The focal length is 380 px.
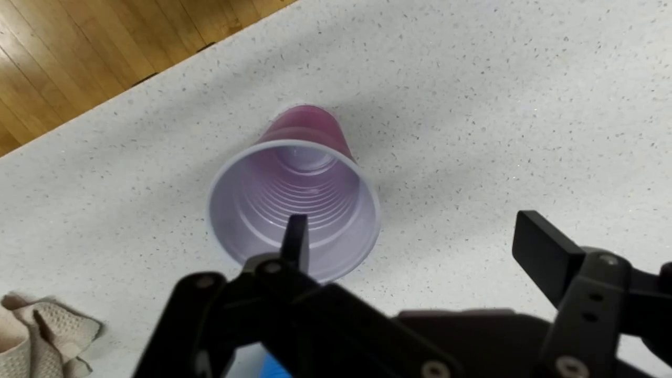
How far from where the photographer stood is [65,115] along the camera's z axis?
1.182 metres

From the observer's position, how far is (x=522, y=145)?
313 mm

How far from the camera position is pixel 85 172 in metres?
0.317

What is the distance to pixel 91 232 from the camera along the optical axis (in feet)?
1.133

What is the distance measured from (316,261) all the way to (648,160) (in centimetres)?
29.4

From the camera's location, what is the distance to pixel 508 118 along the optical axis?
0.302 m

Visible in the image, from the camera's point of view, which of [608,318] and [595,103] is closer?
[608,318]

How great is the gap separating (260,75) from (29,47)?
1.188m

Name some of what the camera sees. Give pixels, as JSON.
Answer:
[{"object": "cup", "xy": [310, 126]}]

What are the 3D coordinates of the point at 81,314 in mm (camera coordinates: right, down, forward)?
(-264, 133, 393)

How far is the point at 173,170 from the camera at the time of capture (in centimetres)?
31.8

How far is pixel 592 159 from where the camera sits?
32.0 centimetres

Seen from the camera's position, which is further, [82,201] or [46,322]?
[46,322]

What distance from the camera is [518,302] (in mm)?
397

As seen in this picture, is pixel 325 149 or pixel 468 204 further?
pixel 468 204

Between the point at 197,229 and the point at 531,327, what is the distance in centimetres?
31.0

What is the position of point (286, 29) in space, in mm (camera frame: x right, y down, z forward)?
(-37, -108, 268)

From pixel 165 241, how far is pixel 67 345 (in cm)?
16.0
